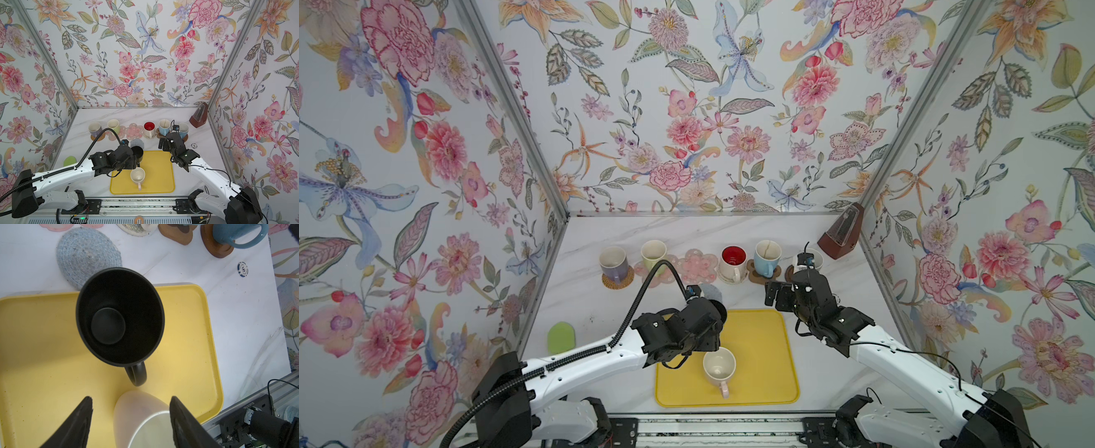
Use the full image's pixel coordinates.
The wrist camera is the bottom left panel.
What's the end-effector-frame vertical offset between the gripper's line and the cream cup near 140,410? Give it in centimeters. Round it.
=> down 5
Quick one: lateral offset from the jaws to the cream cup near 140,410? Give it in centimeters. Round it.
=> right 1
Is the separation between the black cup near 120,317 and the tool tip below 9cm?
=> No.
